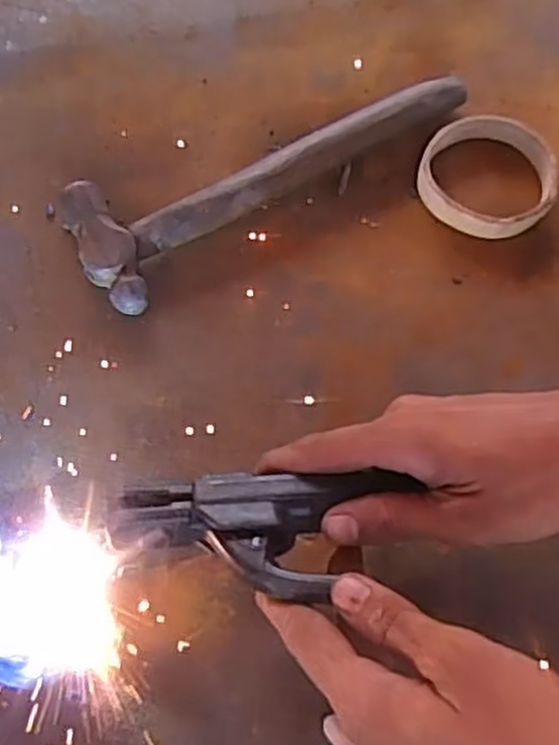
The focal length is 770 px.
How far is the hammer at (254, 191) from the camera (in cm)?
50.7
